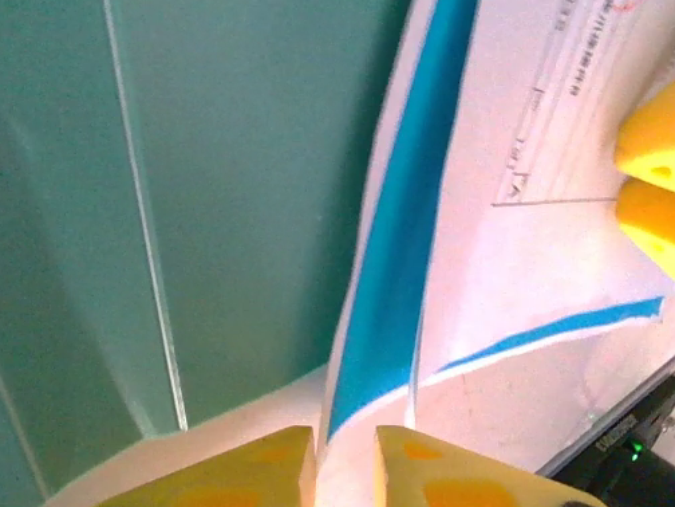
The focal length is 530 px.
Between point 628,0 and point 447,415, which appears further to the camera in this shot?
point 447,415

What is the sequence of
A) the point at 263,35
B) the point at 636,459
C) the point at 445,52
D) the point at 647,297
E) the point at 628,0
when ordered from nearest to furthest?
1. the point at 263,35
2. the point at 445,52
3. the point at 628,0
4. the point at 647,297
5. the point at 636,459

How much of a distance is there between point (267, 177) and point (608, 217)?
0.411 ft

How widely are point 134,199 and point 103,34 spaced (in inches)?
0.75

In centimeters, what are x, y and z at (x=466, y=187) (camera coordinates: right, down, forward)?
(2.6, -1.3, 10.7)

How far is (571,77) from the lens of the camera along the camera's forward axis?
0.113m

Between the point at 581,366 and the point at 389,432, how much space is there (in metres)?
0.161

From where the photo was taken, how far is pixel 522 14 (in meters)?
0.094

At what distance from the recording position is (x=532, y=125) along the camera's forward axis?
0.369 feet

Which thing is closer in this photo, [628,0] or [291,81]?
[291,81]

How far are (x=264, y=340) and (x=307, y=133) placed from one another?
0.036 m

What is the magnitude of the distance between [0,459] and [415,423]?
99 millimetres

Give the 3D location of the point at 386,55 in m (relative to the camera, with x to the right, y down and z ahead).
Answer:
(0.007, -0.030, 0.079)

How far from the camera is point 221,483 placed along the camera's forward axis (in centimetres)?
7.2

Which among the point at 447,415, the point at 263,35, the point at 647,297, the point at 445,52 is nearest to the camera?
the point at 263,35

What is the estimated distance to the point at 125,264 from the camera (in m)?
0.067

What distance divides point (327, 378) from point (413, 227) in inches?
1.38

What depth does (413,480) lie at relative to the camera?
0.070 metres

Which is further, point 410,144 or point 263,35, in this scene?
point 410,144

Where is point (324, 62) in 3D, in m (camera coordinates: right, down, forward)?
(-0.002, -0.027, 0.073)

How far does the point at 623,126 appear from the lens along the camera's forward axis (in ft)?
0.451

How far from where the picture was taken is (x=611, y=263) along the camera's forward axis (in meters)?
0.178

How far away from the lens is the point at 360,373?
111 millimetres
